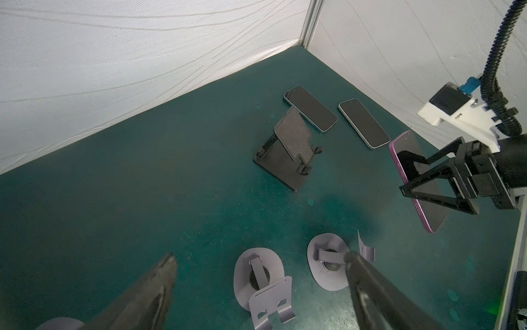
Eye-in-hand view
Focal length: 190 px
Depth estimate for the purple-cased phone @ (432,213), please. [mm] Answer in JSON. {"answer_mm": 291}
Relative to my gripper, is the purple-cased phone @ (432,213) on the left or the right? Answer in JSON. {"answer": "right"}
